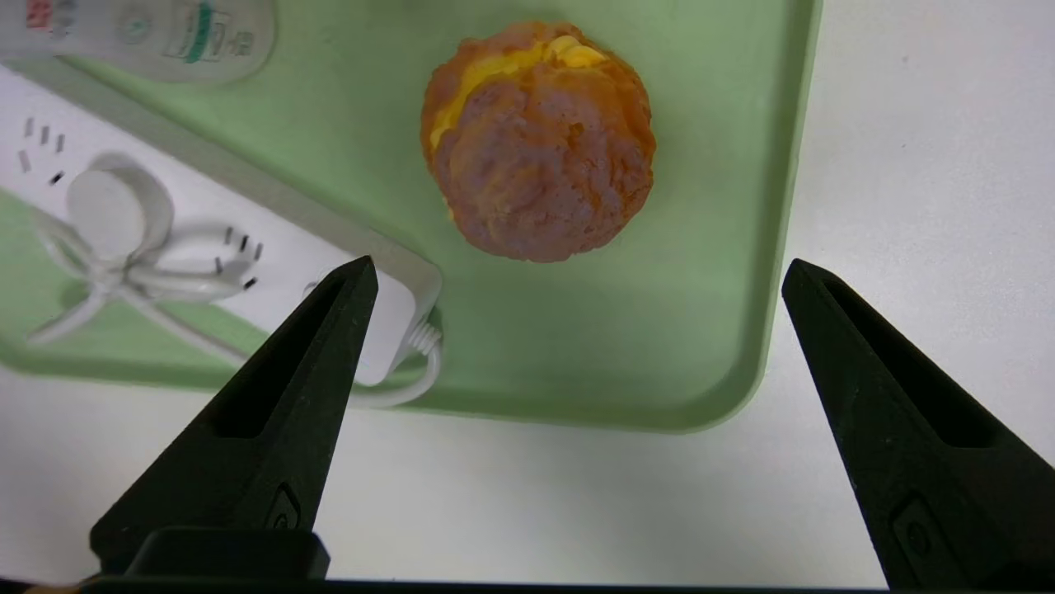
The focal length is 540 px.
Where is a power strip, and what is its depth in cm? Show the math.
Pixel: (78, 129)
Opposite edges: (172, 268), (233, 155)
Apparent span = sqrt((233 - 172)**2 + (268 - 155)**2) = 128 px
Actual span ~ 5.0 cm
Distance = focal length * actual span / apparent span = 540 * 5.0 / 128 = 21.1 cm
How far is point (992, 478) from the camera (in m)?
0.067
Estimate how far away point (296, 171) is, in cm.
21.8
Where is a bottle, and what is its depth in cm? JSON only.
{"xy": [174, 40], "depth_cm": 15.9}
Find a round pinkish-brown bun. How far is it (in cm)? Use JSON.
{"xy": [536, 112], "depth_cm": 14.4}
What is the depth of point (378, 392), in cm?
22.8
